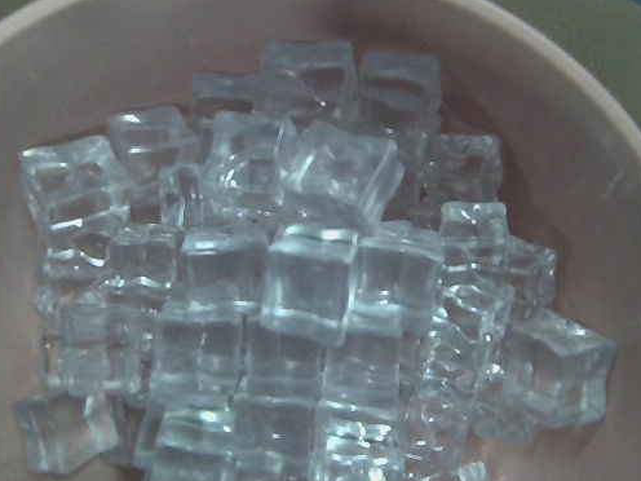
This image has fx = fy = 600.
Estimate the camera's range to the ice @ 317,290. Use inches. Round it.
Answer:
6 inches
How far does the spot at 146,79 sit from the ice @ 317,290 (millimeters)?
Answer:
74 millimeters
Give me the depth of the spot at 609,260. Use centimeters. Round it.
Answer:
15 centimeters
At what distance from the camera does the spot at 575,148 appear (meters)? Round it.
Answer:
0.14 meters
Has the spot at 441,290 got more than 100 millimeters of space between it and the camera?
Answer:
Yes
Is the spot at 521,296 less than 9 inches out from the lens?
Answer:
Yes
